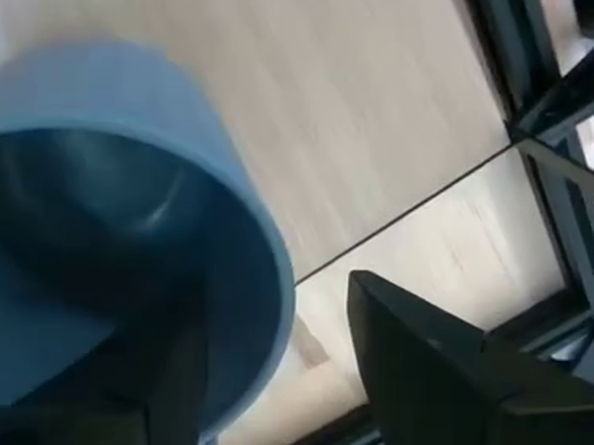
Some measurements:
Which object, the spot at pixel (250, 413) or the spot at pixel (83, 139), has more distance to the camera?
Of the spot at pixel (250, 413) and the spot at pixel (83, 139), the one sitting further away is the spot at pixel (250, 413).
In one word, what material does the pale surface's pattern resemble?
Wood
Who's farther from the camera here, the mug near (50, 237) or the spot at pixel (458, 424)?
Measured from the camera, the farther of the mug near (50, 237) and the spot at pixel (458, 424) is the mug near (50, 237).
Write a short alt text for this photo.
A close-up from a gripper camera shows a round blue container over a pale surface with black framing.
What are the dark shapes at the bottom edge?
They look like the black fingers of the gripper.
